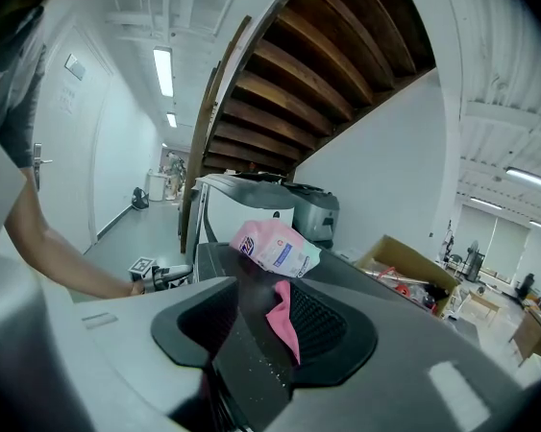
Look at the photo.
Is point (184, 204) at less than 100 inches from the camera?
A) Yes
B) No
A
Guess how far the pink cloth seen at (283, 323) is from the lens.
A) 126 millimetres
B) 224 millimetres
B
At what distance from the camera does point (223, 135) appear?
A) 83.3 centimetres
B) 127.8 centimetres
B
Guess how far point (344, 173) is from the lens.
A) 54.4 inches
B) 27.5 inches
A
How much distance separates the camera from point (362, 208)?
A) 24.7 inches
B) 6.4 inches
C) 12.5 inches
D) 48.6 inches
D
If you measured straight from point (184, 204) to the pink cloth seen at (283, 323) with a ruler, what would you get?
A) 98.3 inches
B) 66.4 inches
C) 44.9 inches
B
